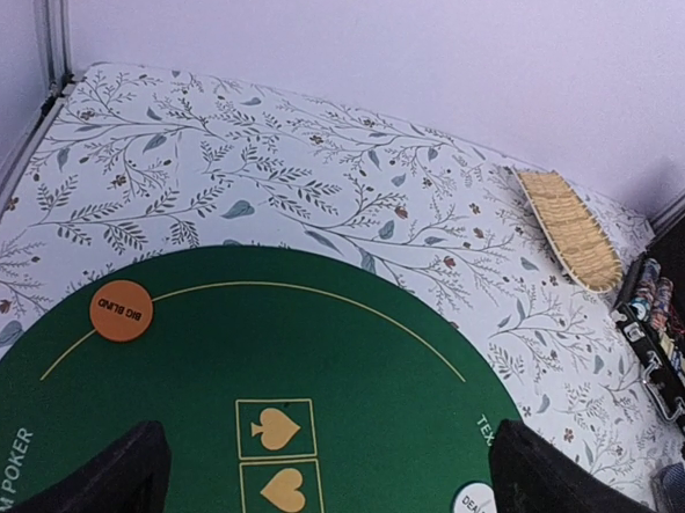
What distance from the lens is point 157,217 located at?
1.026 ft

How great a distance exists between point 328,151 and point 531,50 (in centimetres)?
30.6

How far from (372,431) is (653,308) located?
50.4cm

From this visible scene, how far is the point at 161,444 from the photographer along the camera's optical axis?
0.09 metres

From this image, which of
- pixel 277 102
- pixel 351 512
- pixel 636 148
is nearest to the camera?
pixel 351 512

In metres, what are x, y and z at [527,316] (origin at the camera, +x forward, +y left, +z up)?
(0.410, -0.209, -0.068)

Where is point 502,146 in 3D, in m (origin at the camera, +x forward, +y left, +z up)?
(0.575, -0.254, 0.173)

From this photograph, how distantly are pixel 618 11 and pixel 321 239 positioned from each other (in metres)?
0.50

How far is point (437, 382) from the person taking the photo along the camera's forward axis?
32.4 cm

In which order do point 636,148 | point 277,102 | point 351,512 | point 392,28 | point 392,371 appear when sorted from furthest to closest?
point 636,148 → point 277,102 → point 392,28 → point 392,371 → point 351,512

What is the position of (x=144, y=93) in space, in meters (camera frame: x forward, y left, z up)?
(0.385, 0.225, 0.186)

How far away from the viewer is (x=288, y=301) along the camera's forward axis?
1.034 ft

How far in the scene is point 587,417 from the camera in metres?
0.36

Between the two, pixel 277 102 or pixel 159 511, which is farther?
pixel 277 102

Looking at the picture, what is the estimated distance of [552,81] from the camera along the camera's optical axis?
47.1 centimetres

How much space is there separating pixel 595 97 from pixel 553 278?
0.30 m

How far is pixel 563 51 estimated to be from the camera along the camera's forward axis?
1.407ft

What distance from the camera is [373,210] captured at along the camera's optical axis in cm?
40.8

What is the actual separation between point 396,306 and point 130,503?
0.29 metres

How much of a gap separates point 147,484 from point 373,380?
0.24 meters

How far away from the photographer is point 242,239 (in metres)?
0.33

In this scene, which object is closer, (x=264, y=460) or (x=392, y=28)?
(x=264, y=460)

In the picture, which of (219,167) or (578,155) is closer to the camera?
(219,167)
